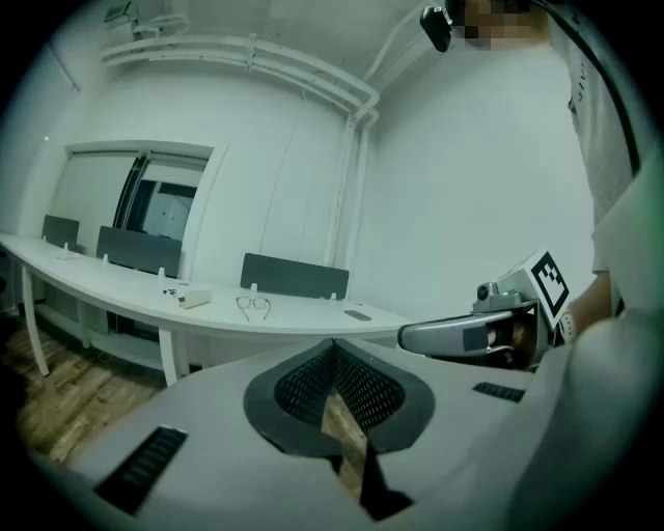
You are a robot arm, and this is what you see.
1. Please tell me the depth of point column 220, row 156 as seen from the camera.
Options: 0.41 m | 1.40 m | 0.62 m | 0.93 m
0.93 m
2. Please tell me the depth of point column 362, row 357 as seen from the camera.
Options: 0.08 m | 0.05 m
0.08 m
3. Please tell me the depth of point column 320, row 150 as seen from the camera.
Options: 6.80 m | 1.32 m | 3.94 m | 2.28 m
1.32 m
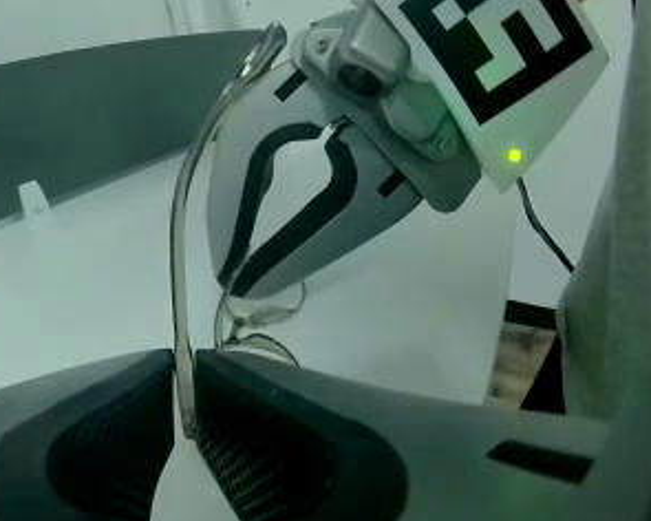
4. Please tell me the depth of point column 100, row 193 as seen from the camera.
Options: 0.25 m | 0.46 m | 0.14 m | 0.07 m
0.46 m
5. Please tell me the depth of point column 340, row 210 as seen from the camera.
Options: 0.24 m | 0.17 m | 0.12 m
0.17 m
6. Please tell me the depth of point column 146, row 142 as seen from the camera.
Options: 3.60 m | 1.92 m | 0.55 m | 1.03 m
0.55 m
